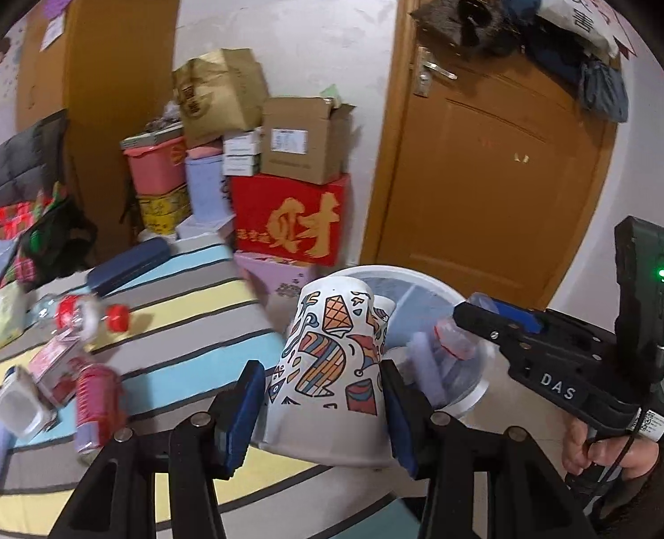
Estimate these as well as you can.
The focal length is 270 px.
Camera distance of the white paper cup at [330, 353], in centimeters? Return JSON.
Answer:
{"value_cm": 10.3}
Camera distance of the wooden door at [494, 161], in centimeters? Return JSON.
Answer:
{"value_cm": 74.3}
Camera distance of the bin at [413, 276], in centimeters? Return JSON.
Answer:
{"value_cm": 38.2}
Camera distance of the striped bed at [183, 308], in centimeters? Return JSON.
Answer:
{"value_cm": 28.9}
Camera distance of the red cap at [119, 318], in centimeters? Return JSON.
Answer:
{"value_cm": 21.7}
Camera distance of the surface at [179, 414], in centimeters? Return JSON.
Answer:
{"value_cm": 18.3}
